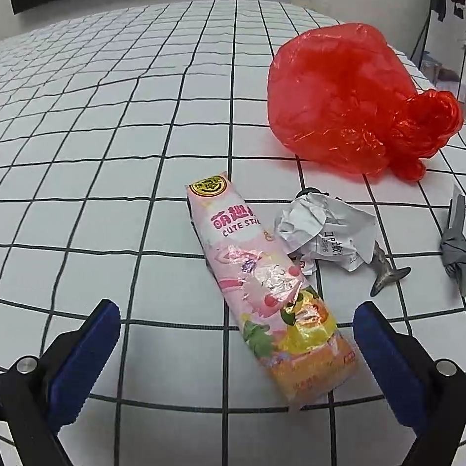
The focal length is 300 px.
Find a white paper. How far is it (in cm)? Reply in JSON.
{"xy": [317, 226], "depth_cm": 13.4}
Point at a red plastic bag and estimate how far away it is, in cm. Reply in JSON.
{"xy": [345, 106], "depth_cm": 16.8}
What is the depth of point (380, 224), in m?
0.17
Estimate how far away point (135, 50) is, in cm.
33.2
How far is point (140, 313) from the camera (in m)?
0.14
